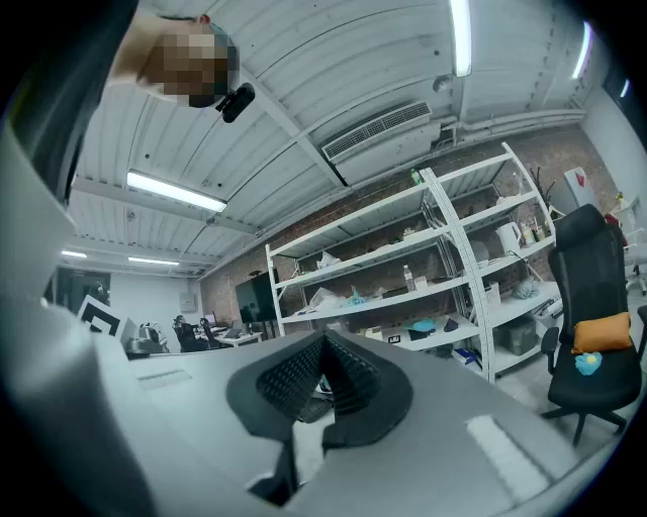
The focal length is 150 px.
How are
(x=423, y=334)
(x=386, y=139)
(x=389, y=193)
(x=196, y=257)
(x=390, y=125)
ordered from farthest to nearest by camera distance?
1. (x=196, y=257)
2. (x=389, y=193)
3. (x=386, y=139)
4. (x=390, y=125)
5. (x=423, y=334)

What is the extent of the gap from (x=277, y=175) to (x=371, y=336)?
2.182 meters

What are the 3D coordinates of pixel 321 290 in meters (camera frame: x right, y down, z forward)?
(-0.040, 0.357, 1.548)

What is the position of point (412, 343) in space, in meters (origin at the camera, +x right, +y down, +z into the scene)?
(0.690, 0.699, 1.013)

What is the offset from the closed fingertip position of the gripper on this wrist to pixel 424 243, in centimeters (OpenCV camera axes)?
(100.0, -17.4, 127.8)

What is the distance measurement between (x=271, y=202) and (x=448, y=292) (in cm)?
277.1

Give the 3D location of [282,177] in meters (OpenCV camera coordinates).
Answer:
(-0.598, -1.087, 1.925)

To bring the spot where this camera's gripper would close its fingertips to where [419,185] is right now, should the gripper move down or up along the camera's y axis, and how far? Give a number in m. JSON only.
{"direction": "up", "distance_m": 0.643}

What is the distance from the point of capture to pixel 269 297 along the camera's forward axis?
2.036 m

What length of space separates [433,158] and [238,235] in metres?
3.815

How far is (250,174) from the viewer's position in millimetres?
1677

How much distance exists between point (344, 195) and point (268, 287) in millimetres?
1698

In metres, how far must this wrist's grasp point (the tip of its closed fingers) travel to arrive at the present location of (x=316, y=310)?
1.514

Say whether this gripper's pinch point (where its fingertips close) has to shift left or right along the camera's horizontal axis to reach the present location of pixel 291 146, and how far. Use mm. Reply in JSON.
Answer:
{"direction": "left", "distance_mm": 383}

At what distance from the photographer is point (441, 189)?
100.2 cm

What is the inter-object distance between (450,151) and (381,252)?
1758mm

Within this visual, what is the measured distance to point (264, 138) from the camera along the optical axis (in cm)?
130.0

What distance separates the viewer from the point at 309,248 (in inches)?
80.37

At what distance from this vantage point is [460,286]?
125.4 cm

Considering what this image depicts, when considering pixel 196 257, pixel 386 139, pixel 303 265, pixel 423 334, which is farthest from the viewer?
pixel 196 257

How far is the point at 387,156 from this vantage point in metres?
1.508

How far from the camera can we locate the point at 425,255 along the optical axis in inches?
60.28

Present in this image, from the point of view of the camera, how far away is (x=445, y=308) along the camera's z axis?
4.440ft

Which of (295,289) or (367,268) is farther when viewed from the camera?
(295,289)

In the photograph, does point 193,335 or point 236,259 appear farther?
point 236,259

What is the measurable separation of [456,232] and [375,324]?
1.338 m

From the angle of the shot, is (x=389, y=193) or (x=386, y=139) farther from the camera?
(x=389, y=193)
